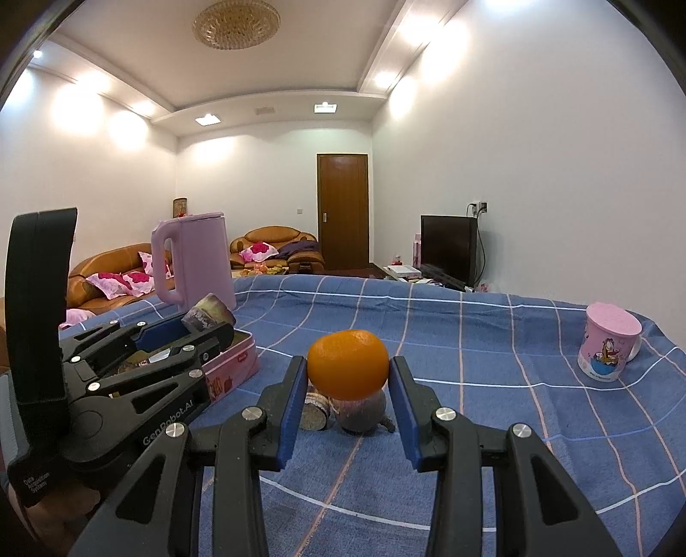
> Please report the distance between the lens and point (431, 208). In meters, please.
It's roughly 2.290 meters from the lens.
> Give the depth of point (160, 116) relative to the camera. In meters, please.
Depth: 2.573 meters.
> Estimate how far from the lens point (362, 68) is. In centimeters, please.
Its depth is about 237.8 centimeters.
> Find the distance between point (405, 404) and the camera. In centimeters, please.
I'd estimate 8.4 centimeters.
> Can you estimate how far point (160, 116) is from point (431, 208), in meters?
I'd say 4.136 meters.
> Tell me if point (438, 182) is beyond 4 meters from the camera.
No.
